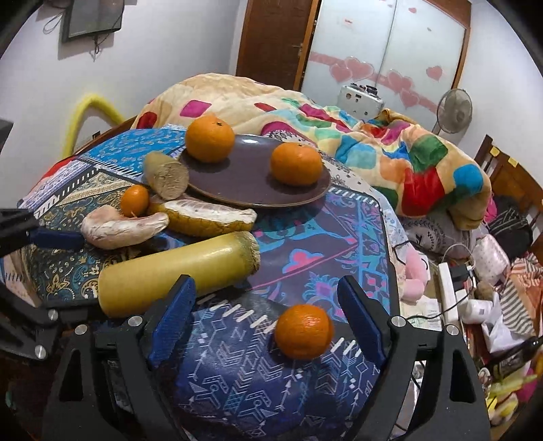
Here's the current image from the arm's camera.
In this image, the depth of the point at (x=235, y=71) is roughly 2.191m.
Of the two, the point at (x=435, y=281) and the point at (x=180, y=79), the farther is the point at (x=180, y=79).
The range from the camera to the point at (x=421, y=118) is 1.411m.
